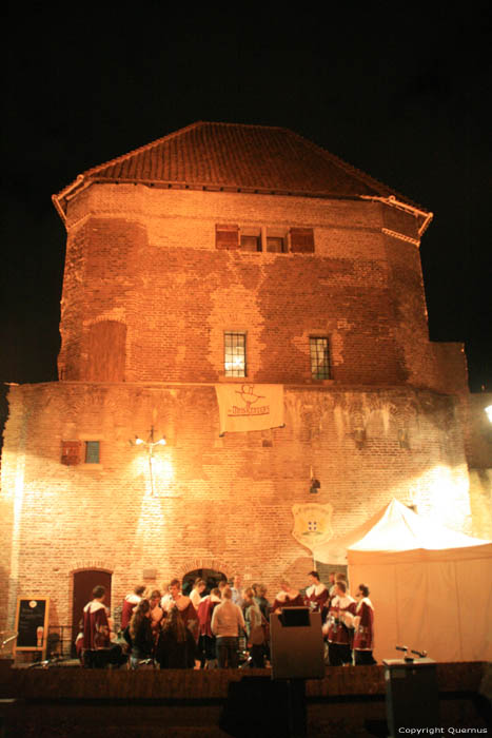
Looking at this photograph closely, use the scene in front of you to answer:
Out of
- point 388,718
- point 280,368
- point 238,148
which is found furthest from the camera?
point 238,148

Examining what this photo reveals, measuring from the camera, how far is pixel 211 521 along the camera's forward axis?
1546 cm

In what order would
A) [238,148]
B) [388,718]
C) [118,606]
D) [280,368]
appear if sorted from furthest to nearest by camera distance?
[238,148]
[280,368]
[118,606]
[388,718]

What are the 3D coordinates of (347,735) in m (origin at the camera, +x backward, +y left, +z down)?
(-7.81, -1.32, 4.77)

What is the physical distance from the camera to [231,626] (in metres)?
10.5

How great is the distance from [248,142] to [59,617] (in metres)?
17.6

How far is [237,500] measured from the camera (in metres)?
15.7

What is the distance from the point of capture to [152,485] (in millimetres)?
15453

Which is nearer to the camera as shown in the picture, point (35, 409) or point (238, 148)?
point (35, 409)

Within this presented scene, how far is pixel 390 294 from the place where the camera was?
19844mm

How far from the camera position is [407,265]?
20797 millimetres

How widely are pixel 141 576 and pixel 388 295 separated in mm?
11577

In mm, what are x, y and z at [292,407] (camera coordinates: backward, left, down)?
(-16531, -1277, 1059)

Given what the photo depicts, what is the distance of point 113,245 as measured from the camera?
61.4 feet

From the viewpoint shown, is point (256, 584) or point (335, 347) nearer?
point (256, 584)

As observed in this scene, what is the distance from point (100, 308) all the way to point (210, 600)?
9.69 metres

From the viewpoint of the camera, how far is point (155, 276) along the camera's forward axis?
1872 cm

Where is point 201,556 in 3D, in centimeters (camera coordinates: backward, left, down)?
(-1521, 112, 474)

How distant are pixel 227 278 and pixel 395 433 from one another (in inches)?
278

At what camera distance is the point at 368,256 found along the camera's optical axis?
20.1 meters

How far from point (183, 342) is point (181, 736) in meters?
12.0

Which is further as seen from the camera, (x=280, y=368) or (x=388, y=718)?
(x=280, y=368)

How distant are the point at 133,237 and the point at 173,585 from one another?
1122 centimetres
